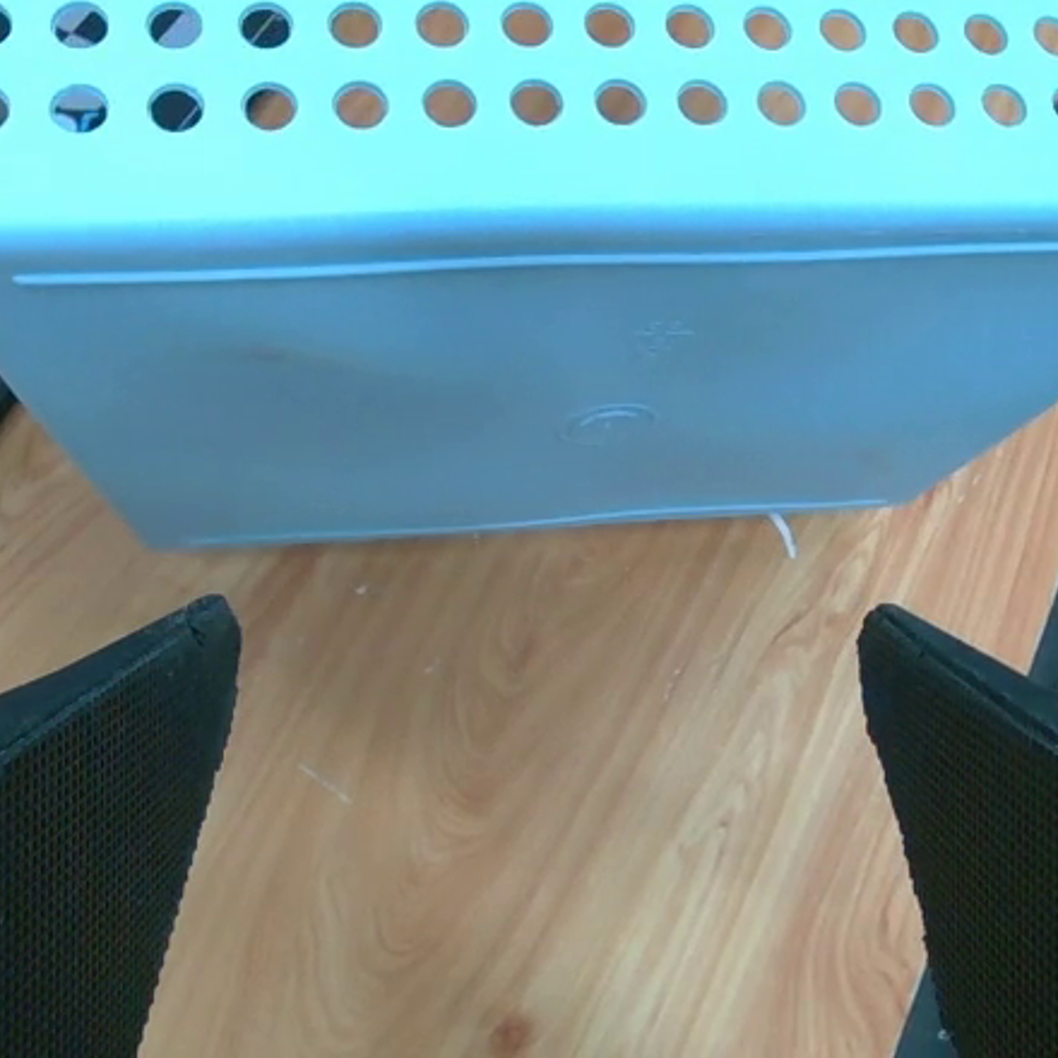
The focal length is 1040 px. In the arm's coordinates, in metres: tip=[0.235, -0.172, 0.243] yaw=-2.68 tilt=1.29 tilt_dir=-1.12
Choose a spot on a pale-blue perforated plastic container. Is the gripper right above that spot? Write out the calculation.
Pale-blue perforated plastic container: at (443, 217)
Where the gripper would land: (539, 813)
Error right in the image ≈ -0.018 m
Error up in the image ≈ 0.067 m
Image right, in the arm's axes = (cos(yaw), sin(yaw)) = (cos(-2.68), sin(-2.68)) = (-0.895, -0.445)
Image up, in the arm's axes = (-sin(yaw), cos(yaw)) = (0.445, -0.895)
Move = error right × image right + error up × image up = -0.018 × (-0.895, -0.445) + 0.067 × (0.445, -0.895) = (0.046, -0.052) m
New position = tip + move = (0.235, -0.172) + (0.046, -0.052) = (0.281, -0.224) m
Length of the move = √(0.046² + (-0.052)²) = 0.069 m
Lined up (within 0.02 m)? 0.069 ≥ 0.02, so no
